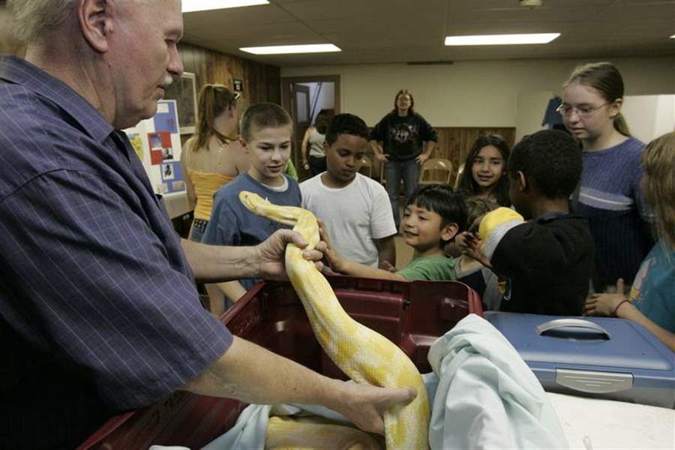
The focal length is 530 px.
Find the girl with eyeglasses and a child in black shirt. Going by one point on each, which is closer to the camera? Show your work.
Girl with eyeglasses: pixel (607, 172), depth ≈ 165.4 cm
Child in black shirt: pixel (544, 232), depth ≈ 123.9 cm
Comparison: 123.9 < 165.4
Answer: child in black shirt
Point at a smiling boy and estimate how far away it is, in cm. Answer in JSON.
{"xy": [351, 196], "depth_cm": 182.2}
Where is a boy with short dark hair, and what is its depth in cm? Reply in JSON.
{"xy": [259, 181], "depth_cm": 164.2}
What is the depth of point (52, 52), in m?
0.84
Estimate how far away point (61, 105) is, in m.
0.82
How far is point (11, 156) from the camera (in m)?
0.75
